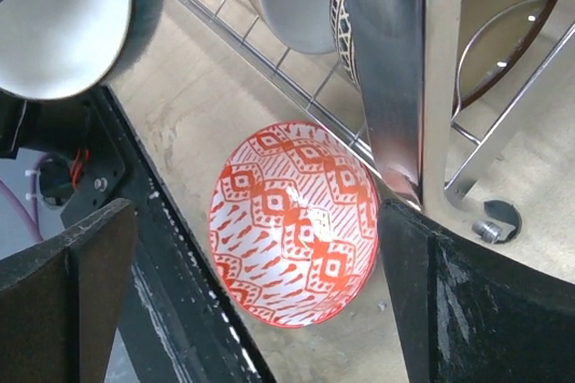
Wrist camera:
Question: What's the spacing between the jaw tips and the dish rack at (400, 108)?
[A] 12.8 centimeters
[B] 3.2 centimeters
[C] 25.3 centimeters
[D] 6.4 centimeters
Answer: D

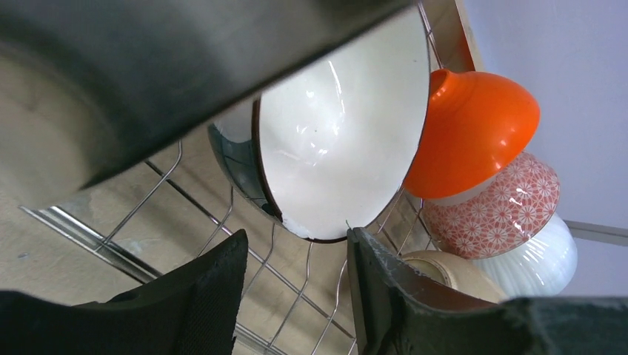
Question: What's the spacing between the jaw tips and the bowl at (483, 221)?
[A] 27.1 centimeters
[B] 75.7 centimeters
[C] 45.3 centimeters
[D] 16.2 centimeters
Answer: D

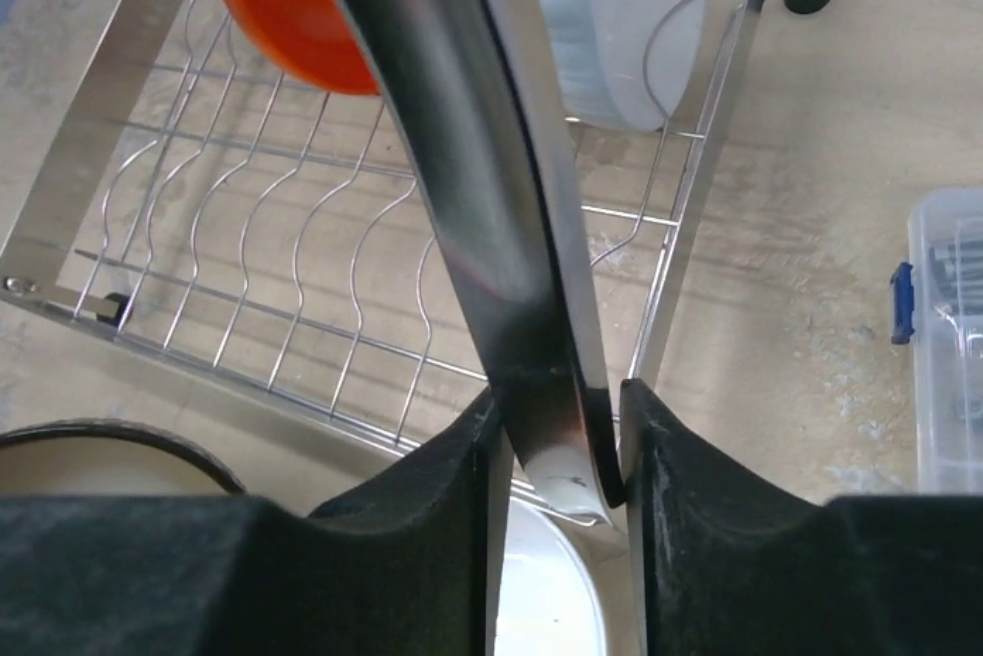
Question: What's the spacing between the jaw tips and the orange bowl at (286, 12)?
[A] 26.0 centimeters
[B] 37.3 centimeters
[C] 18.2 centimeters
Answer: A

